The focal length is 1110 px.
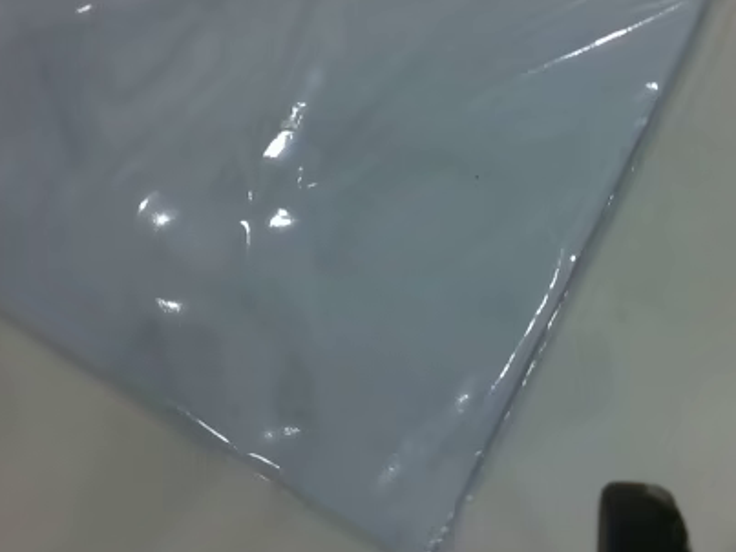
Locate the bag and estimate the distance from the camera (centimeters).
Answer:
(291,158), 40.7 centimeters

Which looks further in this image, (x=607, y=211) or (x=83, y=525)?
(x=83, y=525)

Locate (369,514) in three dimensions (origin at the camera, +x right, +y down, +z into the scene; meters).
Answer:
(0.001, 0.081, 0.382)

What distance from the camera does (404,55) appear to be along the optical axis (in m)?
0.396

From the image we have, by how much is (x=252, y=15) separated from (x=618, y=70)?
0.139m

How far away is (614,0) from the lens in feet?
1.217

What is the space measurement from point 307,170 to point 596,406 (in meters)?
0.133

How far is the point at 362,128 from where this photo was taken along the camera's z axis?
0.398 metres

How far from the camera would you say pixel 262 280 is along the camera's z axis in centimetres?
40.6

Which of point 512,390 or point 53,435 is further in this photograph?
point 53,435

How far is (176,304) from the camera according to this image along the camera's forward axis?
41.7 centimetres

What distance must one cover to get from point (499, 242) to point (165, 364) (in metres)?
0.133

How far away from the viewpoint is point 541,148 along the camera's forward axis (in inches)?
14.74

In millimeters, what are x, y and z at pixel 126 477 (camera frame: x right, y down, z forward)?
(-88, 74, 417)

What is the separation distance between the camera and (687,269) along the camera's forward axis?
0.353m

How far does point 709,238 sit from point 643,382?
5.1 centimetres

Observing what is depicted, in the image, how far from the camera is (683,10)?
362 mm
